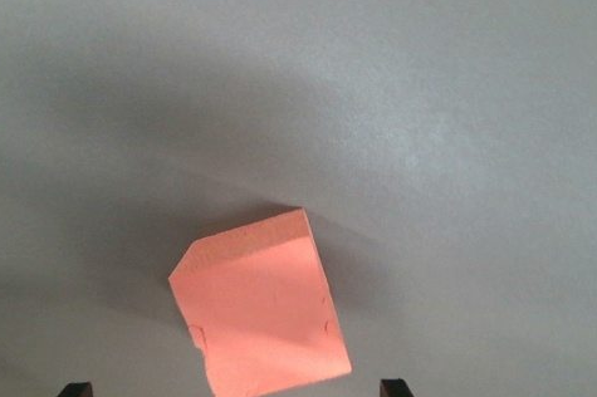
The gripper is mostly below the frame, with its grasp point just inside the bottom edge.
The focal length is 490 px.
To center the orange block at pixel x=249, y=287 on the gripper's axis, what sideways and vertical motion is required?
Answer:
0.1 in to the right, 1.1 in up
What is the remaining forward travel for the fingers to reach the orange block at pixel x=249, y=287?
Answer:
1.5 in
